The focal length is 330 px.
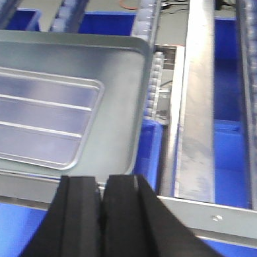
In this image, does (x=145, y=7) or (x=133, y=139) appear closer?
(x=133, y=139)

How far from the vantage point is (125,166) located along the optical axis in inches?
13.95

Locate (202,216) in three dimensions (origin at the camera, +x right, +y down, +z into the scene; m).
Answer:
(0.070, 0.084, 0.327)

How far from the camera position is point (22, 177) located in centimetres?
35.5

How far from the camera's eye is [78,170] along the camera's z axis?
1.175 ft

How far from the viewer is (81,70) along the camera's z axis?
46.6cm

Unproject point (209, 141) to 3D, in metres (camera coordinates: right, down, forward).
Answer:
(0.087, 0.014, 0.366)

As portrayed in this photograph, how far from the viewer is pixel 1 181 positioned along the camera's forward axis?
35.8 centimetres

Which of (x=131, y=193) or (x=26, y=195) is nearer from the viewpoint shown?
(x=131, y=193)

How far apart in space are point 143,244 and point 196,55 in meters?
0.404

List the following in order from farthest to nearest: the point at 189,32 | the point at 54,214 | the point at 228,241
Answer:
the point at 189,32, the point at 228,241, the point at 54,214

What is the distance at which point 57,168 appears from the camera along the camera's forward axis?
0.358 meters

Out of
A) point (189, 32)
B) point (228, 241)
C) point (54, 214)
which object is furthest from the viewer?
point (189, 32)

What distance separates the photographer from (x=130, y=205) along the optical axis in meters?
0.098

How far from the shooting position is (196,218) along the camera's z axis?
0.329m

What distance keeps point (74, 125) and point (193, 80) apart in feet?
0.532

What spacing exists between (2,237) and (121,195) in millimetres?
744

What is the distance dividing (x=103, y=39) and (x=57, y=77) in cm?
9.6

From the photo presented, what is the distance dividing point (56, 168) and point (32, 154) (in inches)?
1.52

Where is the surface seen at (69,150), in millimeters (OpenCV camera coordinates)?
(-68, 26, 374)

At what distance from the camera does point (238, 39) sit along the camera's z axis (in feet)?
1.807

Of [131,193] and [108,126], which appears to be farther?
[108,126]

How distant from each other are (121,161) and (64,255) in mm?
284
